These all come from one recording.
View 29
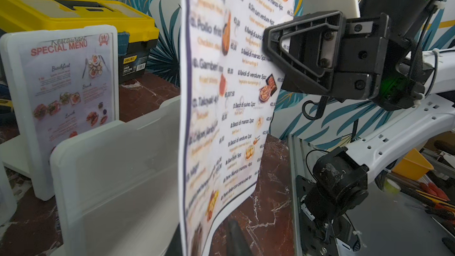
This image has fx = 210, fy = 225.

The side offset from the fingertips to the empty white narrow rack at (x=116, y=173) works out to 8 cm left.
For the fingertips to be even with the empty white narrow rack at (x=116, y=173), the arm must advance 8 cm.
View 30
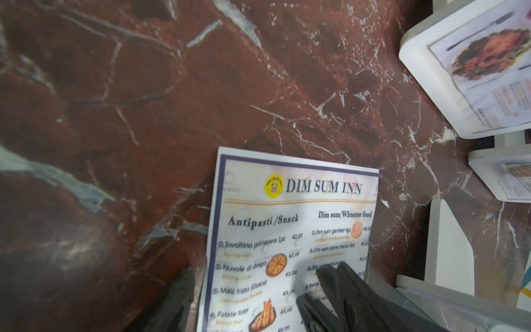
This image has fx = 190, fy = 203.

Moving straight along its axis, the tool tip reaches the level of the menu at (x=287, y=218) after 3 cm.
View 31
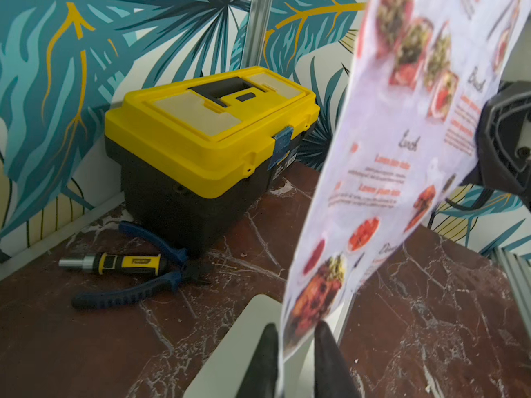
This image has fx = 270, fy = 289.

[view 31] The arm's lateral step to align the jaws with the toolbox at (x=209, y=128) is 10 cm left.
